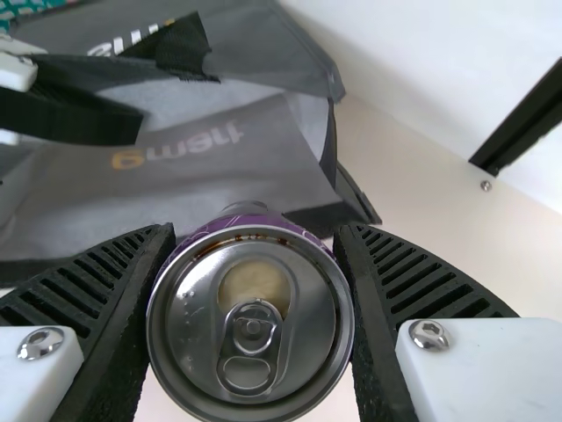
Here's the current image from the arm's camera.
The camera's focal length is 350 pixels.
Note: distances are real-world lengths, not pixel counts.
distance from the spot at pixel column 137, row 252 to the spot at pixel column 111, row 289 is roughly 17 mm
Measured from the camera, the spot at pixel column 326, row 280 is 94 mm away.
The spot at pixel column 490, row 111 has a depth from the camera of 380 mm.
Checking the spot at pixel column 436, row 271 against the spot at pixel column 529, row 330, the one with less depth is the spot at pixel column 529, row 330.
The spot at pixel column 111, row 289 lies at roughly 85 mm from the camera.
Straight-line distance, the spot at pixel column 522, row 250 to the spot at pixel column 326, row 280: 428 mm.
